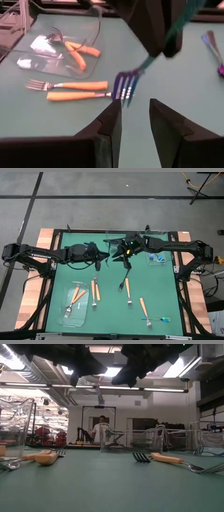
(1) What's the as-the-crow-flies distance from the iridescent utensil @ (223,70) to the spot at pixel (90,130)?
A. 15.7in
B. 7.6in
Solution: A. 15.7in
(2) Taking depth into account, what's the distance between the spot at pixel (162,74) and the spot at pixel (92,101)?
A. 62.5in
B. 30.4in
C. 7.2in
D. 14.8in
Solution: C. 7.2in
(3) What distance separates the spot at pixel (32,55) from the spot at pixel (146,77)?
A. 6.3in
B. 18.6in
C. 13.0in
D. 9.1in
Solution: C. 13.0in
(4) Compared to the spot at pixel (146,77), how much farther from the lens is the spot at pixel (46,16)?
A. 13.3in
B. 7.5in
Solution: B. 7.5in
